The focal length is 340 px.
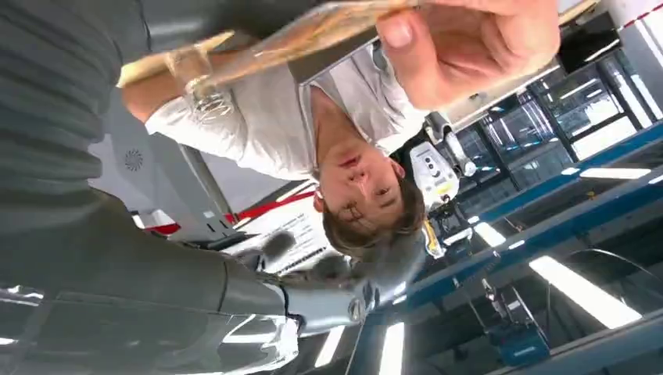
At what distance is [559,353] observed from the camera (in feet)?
6.357

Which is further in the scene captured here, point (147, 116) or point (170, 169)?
point (170, 169)

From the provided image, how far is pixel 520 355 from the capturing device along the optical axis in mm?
1905

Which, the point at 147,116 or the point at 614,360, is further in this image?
the point at 614,360

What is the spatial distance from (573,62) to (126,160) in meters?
3.285

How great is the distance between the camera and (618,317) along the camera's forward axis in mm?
2029

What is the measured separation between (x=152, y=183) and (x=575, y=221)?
147.38 inches

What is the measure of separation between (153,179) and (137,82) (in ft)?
3.172

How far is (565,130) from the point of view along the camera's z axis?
464.7 centimetres

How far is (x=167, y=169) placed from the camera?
1444 mm

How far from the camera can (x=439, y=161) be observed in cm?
211.4

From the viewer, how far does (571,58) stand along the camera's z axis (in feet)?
9.019

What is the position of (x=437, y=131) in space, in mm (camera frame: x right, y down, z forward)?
(704, -391, 2261)

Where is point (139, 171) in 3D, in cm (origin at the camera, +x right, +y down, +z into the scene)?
(-83.5, -8.1, 145.7)

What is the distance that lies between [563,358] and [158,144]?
7.943ft

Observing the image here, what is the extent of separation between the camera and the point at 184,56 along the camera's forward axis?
0.521 m

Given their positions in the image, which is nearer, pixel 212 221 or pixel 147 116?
pixel 147 116
